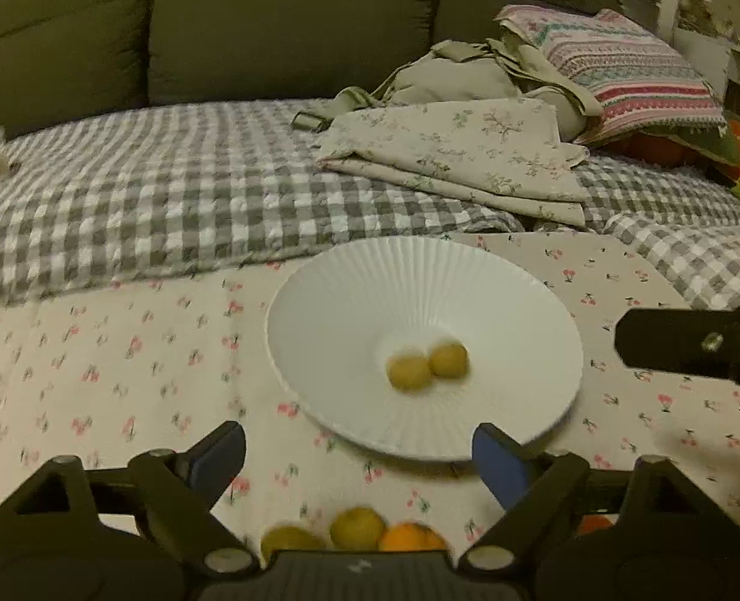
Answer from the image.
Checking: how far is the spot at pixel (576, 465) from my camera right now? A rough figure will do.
9 centimeters
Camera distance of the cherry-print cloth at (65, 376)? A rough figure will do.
28 centimeters
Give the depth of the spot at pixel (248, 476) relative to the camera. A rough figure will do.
24 centimeters
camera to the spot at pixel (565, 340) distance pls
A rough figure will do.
29 centimeters
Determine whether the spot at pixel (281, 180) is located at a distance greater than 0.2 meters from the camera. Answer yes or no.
yes
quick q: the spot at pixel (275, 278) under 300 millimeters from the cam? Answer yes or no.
no
